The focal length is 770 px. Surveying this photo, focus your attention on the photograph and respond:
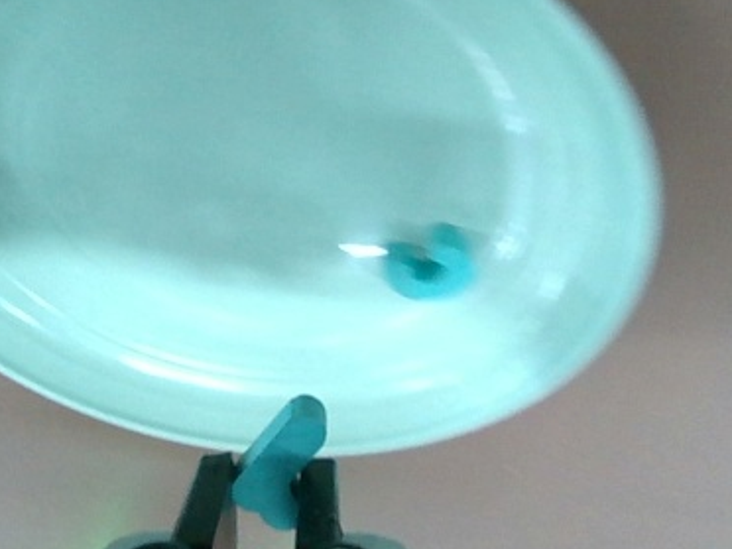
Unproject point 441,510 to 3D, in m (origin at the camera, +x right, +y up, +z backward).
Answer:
(0.033, -0.106, -0.356)

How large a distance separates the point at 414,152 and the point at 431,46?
3.1cm

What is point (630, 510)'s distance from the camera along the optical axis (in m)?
0.343

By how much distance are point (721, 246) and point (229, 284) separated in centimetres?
14.0

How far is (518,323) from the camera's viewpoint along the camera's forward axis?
0.220 meters

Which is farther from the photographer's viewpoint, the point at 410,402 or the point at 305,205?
the point at 410,402

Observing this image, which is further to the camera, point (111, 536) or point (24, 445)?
point (111, 536)

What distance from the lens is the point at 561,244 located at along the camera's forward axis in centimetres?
19.7

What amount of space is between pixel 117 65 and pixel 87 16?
1.4 cm

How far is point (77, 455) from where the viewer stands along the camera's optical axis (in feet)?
1.112

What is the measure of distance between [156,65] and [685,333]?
0.585 ft

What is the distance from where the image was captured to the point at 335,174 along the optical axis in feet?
0.645

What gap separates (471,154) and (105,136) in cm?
9.3

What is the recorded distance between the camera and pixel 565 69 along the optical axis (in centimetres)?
15.4

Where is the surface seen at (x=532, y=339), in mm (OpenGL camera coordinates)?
(46, -18, -219)

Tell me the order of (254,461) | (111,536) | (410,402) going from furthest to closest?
(111,536)
(410,402)
(254,461)

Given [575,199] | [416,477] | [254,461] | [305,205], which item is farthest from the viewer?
[416,477]

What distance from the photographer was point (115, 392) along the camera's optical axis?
25.1cm

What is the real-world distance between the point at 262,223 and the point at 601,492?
0.665 feet

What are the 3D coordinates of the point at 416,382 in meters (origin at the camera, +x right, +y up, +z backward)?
(0.015, -0.033, -0.244)

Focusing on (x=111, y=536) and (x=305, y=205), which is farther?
(x=111, y=536)

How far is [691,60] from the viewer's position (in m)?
0.171

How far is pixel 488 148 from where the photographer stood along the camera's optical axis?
0.614 ft
